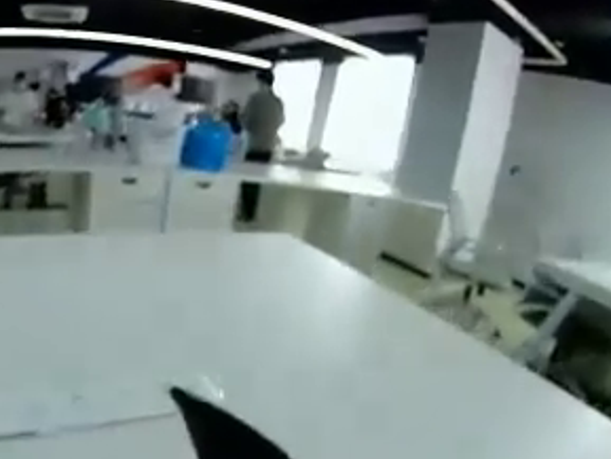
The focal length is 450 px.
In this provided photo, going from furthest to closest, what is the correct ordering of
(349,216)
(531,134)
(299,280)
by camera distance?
(531,134) → (349,216) → (299,280)

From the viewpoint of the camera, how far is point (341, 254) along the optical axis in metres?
2.974

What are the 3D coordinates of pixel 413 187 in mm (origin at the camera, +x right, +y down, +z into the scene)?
(1079, -451, 4464)

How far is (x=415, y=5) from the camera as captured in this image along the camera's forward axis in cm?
423.6

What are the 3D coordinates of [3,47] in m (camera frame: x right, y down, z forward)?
(-3.931, -2.681, 4.675)

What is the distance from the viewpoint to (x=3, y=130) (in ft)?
14.506

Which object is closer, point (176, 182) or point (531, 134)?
point (176, 182)

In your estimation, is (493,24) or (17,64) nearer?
(493,24)

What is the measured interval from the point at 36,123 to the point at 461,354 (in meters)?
5.784

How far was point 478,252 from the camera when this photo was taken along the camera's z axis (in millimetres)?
3345

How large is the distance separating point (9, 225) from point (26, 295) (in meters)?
3.557

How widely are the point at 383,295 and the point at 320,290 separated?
0.126 m

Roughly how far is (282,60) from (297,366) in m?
6.802

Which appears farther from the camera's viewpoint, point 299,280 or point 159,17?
point 159,17

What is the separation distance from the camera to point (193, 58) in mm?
6222

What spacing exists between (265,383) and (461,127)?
4074mm

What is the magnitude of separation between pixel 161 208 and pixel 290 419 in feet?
6.582

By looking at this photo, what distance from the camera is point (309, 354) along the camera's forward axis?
50.6 cm

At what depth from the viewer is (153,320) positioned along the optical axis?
0.516 m

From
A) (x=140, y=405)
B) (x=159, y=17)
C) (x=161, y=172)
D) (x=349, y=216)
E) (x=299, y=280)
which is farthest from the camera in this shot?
(x=159, y=17)

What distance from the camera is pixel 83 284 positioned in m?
0.584

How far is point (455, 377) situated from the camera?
514 millimetres

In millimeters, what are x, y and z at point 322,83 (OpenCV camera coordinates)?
(235, -2106, 6219)
